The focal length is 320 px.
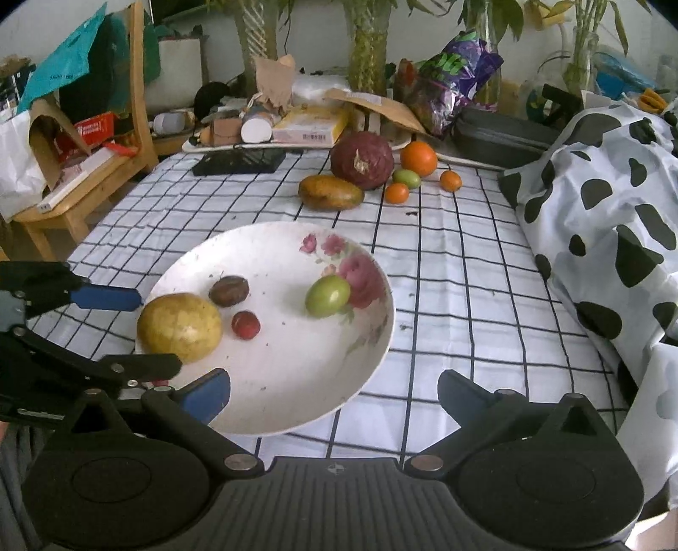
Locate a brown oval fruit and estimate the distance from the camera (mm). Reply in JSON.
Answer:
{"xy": [330, 193], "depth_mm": 337}

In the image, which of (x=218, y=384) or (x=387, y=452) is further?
(x=387, y=452)

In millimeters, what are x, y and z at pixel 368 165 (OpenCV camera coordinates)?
(38, -150, 347)

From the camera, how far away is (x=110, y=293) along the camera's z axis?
18.9cm

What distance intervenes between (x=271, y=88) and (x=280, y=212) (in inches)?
11.73

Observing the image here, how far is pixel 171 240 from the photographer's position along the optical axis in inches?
13.38

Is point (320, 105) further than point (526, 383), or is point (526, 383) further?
point (320, 105)

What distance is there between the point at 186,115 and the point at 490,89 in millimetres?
898

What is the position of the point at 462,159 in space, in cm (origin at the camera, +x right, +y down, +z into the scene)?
(19.3, -20.7, 42.6)

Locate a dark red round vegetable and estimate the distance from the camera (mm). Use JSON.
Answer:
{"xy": [362, 160], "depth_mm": 343}

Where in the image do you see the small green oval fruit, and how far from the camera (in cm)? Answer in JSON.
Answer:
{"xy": [327, 296], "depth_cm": 23.7}

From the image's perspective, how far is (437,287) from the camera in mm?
274

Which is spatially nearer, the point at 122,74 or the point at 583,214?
the point at 583,214

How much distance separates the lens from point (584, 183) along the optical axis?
0.27 m

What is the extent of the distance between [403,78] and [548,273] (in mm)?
732

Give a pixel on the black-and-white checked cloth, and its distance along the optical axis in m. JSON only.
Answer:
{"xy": [445, 271], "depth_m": 0.287}

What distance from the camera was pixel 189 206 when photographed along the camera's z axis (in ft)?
1.28

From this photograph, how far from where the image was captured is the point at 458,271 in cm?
28.7

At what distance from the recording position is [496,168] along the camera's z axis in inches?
16.26

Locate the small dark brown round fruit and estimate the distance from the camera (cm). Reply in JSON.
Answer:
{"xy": [229, 290], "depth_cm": 24.8}

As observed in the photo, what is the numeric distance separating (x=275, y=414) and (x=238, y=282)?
11.5 cm

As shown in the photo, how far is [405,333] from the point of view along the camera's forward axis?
0.799ft

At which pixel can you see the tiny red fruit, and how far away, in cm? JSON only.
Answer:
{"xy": [245, 324], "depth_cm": 23.2}
